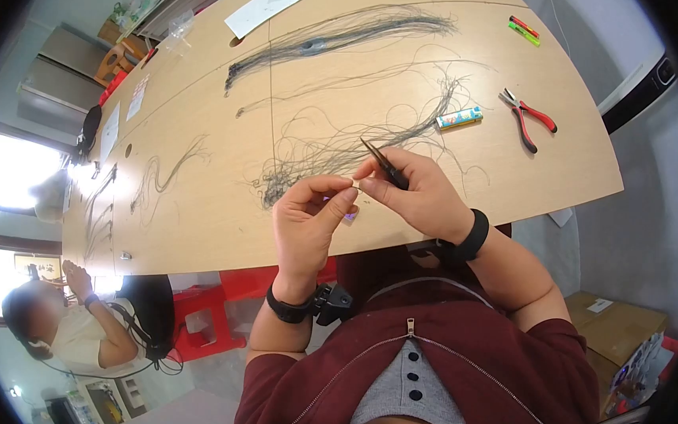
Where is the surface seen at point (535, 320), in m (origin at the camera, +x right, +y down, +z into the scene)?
(0.236, 0.127, 0.197)

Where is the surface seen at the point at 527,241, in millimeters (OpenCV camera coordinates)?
(737, 109, 737)

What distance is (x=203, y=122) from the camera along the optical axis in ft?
1.47

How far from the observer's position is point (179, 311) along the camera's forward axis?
102.7cm

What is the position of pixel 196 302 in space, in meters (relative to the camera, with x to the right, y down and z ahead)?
(-0.717, 0.455, 1.011)

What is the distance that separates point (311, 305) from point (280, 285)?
0.05m

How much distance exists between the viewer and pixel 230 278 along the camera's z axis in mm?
682

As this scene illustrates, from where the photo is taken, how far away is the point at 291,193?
0.22 metres

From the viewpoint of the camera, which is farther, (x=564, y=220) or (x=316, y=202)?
(x=564, y=220)

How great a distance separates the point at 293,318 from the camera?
10.65 inches

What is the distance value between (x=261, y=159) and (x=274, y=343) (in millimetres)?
292

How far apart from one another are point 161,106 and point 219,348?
3.332 feet

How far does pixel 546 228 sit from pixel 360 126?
906 millimetres

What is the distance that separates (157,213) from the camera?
45.5 centimetres

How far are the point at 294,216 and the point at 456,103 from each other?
0.31m

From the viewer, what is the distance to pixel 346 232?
347 mm

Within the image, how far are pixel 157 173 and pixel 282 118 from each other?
14.34 inches

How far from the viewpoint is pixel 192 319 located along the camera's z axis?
1189mm

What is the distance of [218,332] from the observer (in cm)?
97.0
